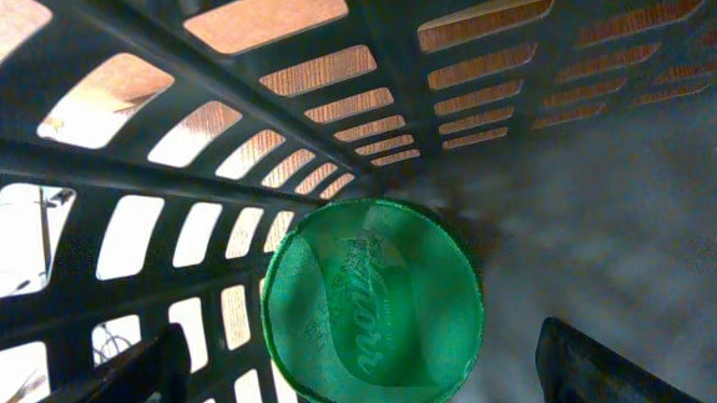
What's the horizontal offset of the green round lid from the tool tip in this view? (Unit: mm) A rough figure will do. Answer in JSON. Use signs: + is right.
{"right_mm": 3}

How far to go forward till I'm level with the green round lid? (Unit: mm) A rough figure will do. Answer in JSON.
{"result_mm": 21}

